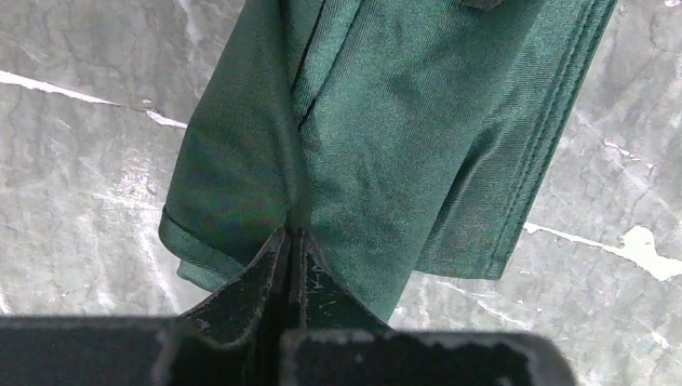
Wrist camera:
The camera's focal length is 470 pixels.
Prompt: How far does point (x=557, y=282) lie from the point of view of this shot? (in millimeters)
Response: 188mm

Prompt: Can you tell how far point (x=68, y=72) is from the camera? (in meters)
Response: 0.152m

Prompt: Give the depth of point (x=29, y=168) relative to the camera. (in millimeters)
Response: 165mm

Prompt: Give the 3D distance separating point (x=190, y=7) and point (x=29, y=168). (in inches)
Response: 3.4in

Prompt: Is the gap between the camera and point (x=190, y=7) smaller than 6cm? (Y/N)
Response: N

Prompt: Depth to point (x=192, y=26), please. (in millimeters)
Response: 148mm

